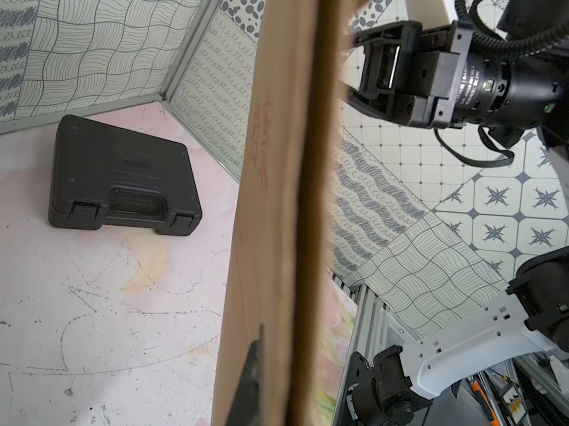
Question: Planning a pinch grasp on the black case @ (122, 178): how wide is it? Answer in cm.
Answer: 22.7cm

Question: Where along the depth axis is the black case @ (122, 178), counting from the camera? Answer in cm.
Answer: 53.3cm

